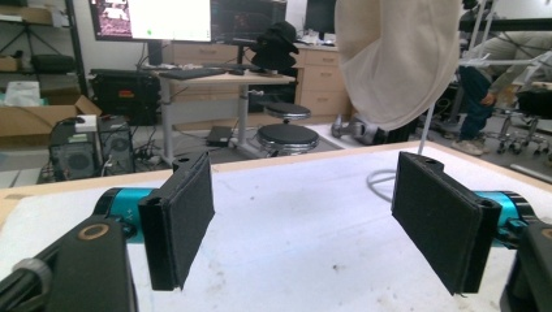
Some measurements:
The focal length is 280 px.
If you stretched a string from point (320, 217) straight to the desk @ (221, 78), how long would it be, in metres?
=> 1.31 meters.
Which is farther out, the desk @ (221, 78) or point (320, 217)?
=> The desk @ (221, 78).
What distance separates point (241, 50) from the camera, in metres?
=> 2.03 meters.
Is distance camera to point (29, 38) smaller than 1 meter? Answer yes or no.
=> No.
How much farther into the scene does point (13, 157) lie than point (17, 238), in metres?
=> 1.54 meters.
